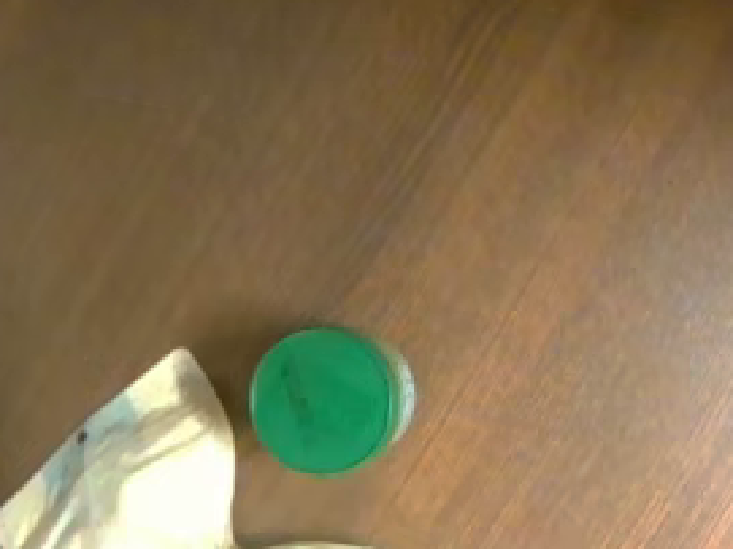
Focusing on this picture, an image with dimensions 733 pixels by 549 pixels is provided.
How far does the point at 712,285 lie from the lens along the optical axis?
1.481 ft

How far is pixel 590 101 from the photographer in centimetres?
47.0

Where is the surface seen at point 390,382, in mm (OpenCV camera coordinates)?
(11, 48, 398)

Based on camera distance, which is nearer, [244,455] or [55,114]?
[244,455]

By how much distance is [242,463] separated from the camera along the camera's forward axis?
1.596ft

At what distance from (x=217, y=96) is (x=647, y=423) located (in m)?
0.30

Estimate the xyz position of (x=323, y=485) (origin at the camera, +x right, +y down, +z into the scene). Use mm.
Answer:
(-24, 113, 479)

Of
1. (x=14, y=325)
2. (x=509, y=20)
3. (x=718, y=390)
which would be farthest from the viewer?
(x=14, y=325)

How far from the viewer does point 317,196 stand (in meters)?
0.49

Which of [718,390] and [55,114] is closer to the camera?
[718,390]

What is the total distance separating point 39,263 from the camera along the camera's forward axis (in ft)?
1.71

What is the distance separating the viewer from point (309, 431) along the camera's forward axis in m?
0.40

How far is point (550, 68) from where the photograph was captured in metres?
0.47

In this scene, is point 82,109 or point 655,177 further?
point 82,109

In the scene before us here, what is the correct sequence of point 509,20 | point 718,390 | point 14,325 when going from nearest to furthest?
point 718,390
point 509,20
point 14,325

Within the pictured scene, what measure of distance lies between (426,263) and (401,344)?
0.150ft

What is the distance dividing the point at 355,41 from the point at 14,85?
0.710ft

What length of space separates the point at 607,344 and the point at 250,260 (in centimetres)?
19.8

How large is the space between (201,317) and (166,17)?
0.18 metres

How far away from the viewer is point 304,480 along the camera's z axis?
18.93 inches

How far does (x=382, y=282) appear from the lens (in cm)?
48.2

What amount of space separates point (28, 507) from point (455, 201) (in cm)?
29.9

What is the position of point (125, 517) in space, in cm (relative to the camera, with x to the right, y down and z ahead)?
(-12.3, 12.4, 45.0)
